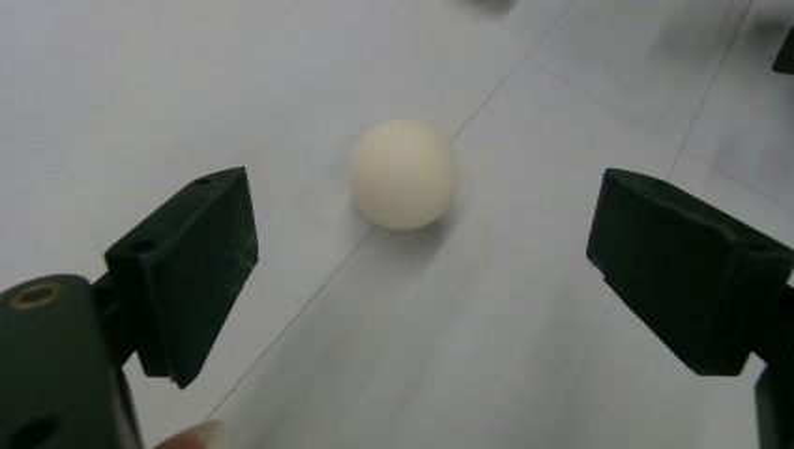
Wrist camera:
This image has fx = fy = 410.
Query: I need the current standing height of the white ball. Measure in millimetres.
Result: 38
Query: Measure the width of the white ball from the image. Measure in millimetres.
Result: 36
